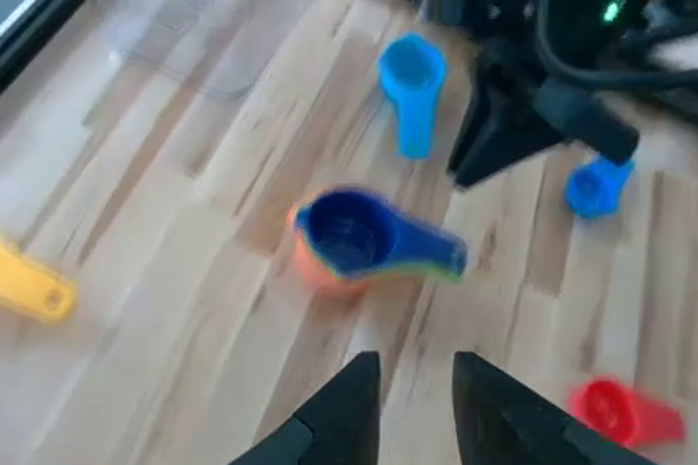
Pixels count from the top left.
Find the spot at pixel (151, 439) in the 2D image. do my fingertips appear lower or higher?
In the 2D image, the fingertips appear higher than the spot at pixel (151, 439).
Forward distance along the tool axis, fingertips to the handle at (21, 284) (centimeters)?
The axial distance from the jaws to the handle at (21, 284) is 23.9 cm.
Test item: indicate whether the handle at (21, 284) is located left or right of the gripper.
The lateral correction needed for the handle at (21, 284) is to the left.
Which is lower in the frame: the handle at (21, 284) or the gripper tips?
In the frame, the gripper tips appear lower than the handle at (21, 284).
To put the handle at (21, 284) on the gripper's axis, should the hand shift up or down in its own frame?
In gripper coordinates, the vertical direction toward the handle at (21, 284) is down.
